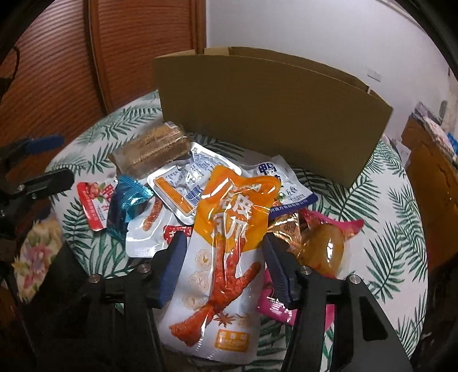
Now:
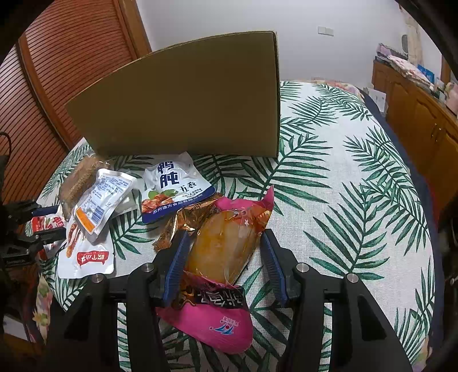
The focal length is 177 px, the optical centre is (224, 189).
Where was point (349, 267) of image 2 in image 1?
[385, 278]
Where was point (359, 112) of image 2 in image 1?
[398, 169]
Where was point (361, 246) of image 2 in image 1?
[392, 267]
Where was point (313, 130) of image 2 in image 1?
[369, 174]
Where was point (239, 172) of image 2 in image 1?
[324, 191]
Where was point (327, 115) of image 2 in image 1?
[377, 164]
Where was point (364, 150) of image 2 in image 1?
[399, 202]
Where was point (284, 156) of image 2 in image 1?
[353, 189]
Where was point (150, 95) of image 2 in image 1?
[282, 98]
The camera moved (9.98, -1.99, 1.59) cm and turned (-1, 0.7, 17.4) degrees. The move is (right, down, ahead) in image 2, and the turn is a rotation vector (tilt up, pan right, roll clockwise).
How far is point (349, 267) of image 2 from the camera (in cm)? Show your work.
Same point in image 1: (385, 278)
Lens distortion: too large to triangulate
Estimated depth ~ 9.7 cm
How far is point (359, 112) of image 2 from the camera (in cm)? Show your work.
Same point in image 1: (398, 169)
Lens distortion: too large to triangulate
Estimated depth ~ 21.7 cm
